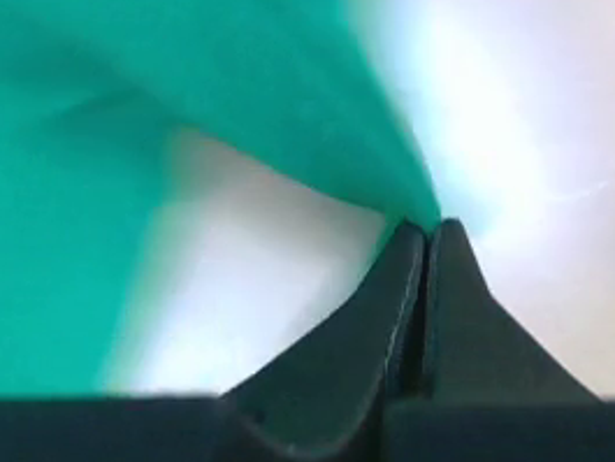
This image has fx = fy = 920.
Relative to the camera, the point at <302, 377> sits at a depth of 8.8 cm.
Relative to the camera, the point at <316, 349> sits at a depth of 9.6 cm.
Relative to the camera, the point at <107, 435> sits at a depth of 3.6 cm.
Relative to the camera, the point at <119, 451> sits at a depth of 3.6 cm.
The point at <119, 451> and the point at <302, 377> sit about 5.3 cm from each other.
